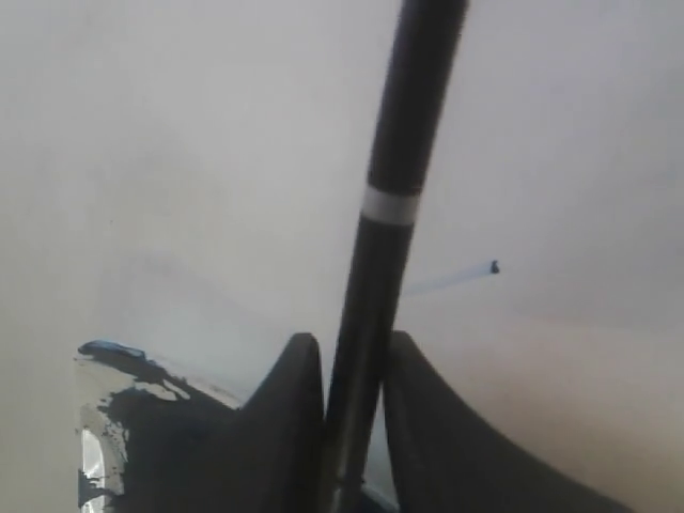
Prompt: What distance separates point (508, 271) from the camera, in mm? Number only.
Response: 118

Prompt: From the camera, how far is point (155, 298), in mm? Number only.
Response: 202

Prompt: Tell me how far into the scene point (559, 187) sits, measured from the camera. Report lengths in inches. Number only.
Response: 4.2

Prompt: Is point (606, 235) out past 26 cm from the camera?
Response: no

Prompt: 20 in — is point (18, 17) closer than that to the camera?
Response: yes

